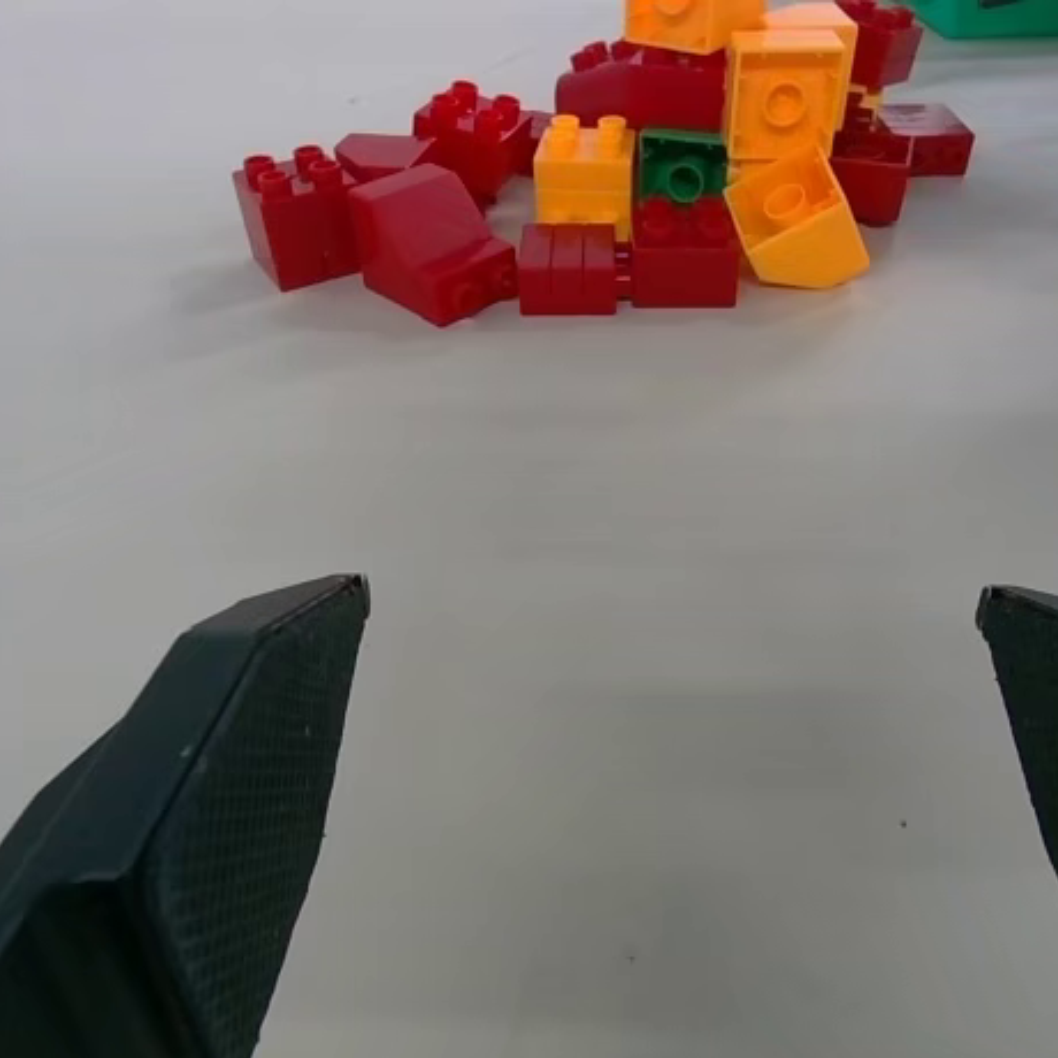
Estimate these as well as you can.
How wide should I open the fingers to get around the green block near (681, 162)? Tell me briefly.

The green block near (681, 162) is approximately 24 millimeters in width.

